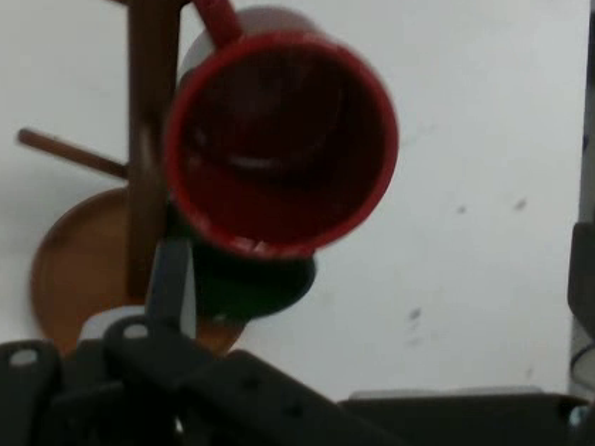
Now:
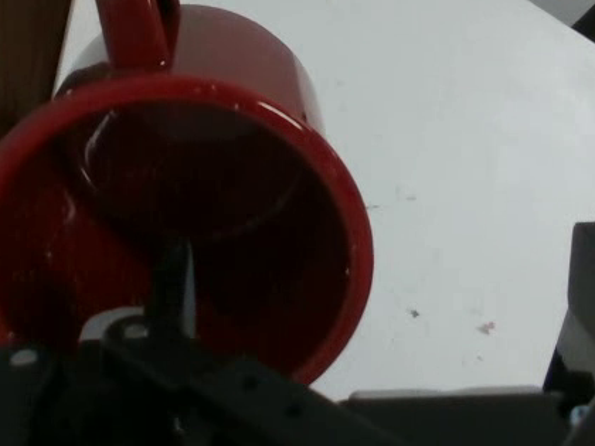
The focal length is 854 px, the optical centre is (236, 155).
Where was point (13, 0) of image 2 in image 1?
[148, 31]
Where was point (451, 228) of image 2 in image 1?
[471, 139]
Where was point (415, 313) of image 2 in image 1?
[463, 206]
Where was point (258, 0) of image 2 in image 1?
hidden
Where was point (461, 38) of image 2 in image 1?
out of view
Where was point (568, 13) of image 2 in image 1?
out of view
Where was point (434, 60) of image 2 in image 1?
[418, 20]
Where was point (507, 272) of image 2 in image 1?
[526, 158]
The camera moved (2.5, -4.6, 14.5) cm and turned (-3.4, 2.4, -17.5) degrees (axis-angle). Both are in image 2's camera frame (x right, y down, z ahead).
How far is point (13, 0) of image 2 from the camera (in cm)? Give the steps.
Match in image 1: (148, 31)
Lens distortion: small
With the camera's turn undone = (148, 31) rotated by (3.4, -2.4, 17.5) degrees = (161, -48)
Shift in x = 161 - 13 = 148 px
Pixels from centre = 161 - 236 = -75 px
Depth = (focal length · move right - pixels from centre · move ahead) / shift = (854 · 2.5 - (-75) · 14.5) / 148 = (2135 - (-1087.5)) / 148 = 3222.5 / 148 = 21.8 cm
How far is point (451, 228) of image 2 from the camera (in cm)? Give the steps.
Match in image 1: (471, 139)
Lens distortion: small
With the camera's turn undone = (471, 139) rotated by (3.4, -2.4, 17.5) degrees = (435, 155)
Shift in y = 155 - 228 = -73 px
Pixels from centre = 155 - 155 = 0 px
Depth = (focal length · move down - pixels from centre · move ahead) / shift = (854 · (-4.6) - 0 · 14.5) / (-73) = (-3928.4 - 0) / (-73) = -3928.4 / (-73) = 53.8 cm
